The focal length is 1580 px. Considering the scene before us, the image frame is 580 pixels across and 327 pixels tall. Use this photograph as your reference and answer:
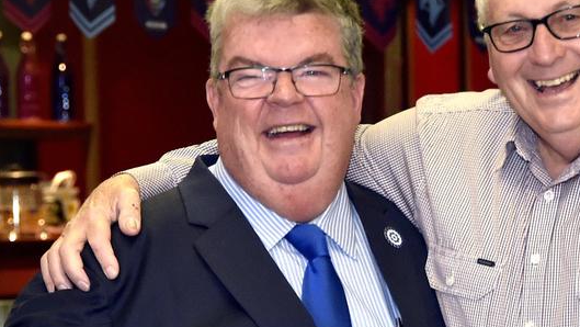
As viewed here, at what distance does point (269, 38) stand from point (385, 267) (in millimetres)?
370

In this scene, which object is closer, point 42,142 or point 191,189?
point 191,189

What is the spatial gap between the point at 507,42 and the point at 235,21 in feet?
1.27

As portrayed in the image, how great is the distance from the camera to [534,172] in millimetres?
2278

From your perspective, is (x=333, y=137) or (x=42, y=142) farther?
(x=42, y=142)

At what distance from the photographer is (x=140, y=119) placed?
9.74m

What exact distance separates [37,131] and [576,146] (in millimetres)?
7321

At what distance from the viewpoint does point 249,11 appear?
7.27 ft

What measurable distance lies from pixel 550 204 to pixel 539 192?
4 cm

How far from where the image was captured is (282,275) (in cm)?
219

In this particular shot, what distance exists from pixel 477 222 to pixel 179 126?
300 inches

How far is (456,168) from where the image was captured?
93.8 inches

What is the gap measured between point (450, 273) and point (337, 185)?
21cm

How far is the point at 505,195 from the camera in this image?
2.31 m

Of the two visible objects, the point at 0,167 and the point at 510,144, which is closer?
the point at 510,144

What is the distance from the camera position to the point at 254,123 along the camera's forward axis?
7.25 feet

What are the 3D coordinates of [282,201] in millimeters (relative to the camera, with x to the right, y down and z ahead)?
(-11, 54, 2236)

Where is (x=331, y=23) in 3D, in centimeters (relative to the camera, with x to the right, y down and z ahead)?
(6, -20, 224)

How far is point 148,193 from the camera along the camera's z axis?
244 centimetres

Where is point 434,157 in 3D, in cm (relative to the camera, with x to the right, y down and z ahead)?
(22, -1, 242)

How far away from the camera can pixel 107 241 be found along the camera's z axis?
7.14 feet
